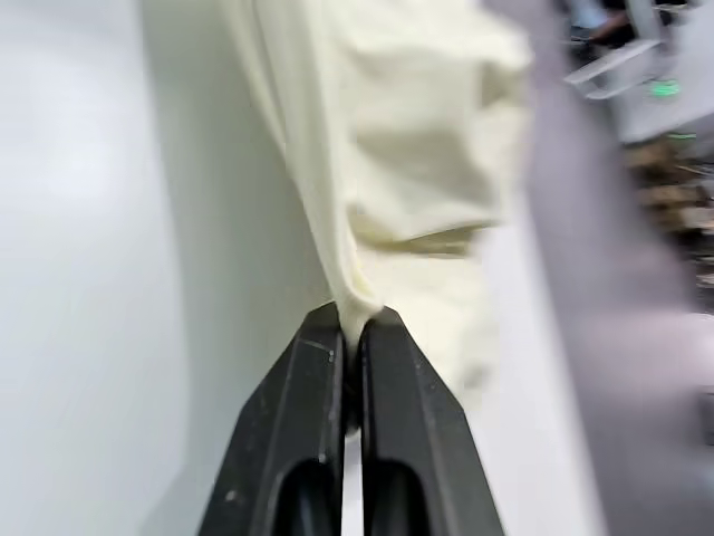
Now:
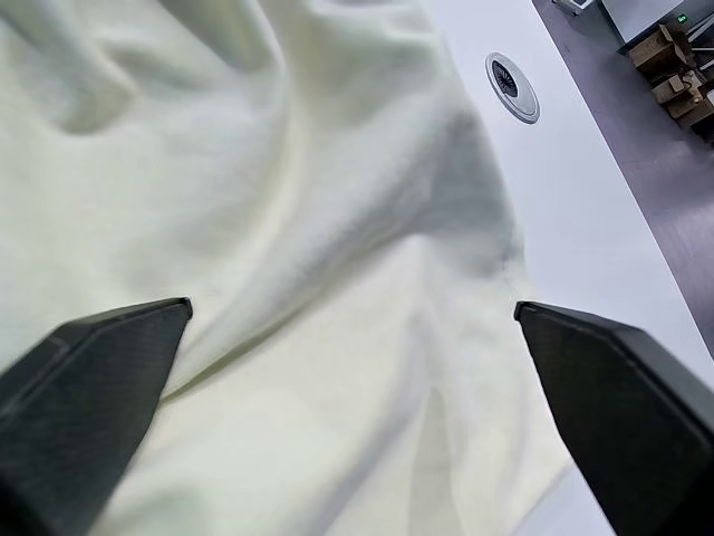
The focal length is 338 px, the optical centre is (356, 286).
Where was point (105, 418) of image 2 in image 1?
on the gripper
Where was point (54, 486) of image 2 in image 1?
on the gripper
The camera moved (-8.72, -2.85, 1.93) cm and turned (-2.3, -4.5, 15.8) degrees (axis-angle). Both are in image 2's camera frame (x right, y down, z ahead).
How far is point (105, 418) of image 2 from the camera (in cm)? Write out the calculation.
Match in image 1: it moves with the camera, so can't triangulate
Depth ≈ 6.5 cm
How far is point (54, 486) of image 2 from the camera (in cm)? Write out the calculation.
Match in image 1: it moves with the camera, so can't triangulate
Depth ≈ 5.2 cm
